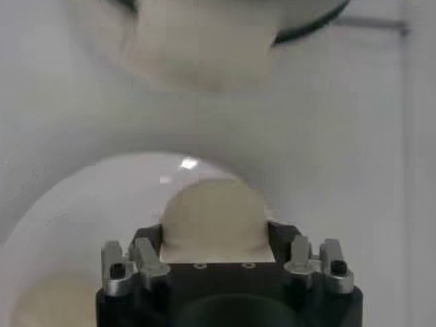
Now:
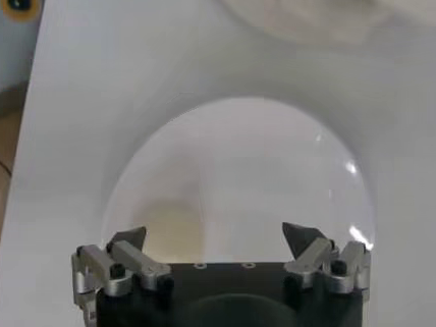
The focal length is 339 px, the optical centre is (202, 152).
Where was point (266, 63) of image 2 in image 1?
[161, 117]
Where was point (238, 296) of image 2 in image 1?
on the gripper
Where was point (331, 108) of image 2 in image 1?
[236, 153]
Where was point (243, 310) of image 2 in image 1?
on the gripper
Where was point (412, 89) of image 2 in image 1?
[321, 122]
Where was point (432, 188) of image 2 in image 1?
[356, 220]
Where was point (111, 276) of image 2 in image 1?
on the gripper
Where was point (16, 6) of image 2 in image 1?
out of view
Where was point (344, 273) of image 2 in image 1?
on the gripper
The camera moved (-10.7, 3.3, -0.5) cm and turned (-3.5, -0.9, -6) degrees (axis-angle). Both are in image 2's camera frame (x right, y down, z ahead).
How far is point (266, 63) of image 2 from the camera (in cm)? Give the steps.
Match in image 1: (161, 117)
Lens distortion: small
With the camera's turn undone = (161, 117) rotated by (3.5, 0.9, 6) degrees = (171, 92)
Disparity in x = 171 - 266 = -95 px
Pixels from centre = 171 - 202 = -31 px
Depth = (focal length * move right - pixels from centre * move ahead) / disparity = (339 * (-10.7) - (-31) * (-0.5)) / (-95) = (-3627.3 - 15.5) / (-95) = -3642.8 / (-95) = 38.3 cm
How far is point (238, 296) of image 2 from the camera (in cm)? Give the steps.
Match in image 1: it moves with the camera, so can't triangulate
Estimated depth: about 13.7 cm
